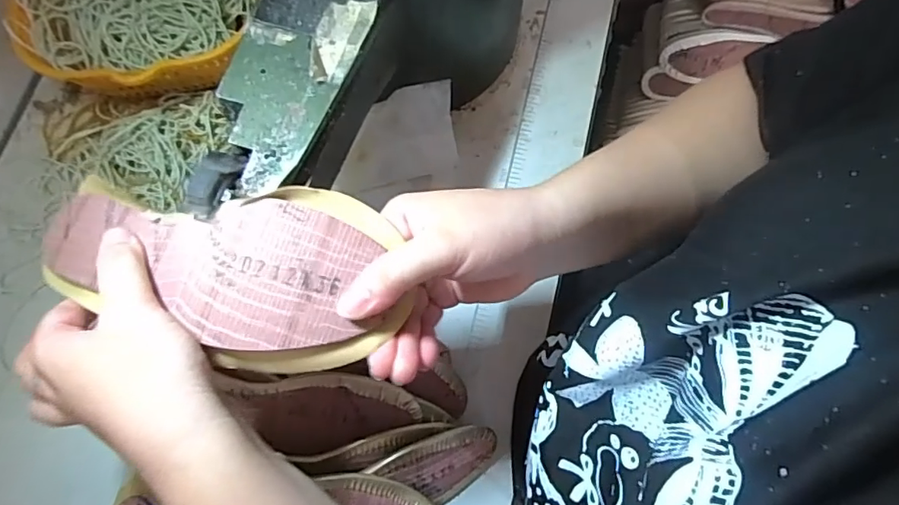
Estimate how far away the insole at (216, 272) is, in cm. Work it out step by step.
Edge pixels: (44, 274), (414, 293)
True size: about 20.1 cm
Size in pixels = sqrt((414 - 44)^2 + (293 - 274)^2) = 370 px
Focal length: about 530 px
Depth = focal length * true size / size in pixels = 530 * 20.1 / 370 = 28.8 cm
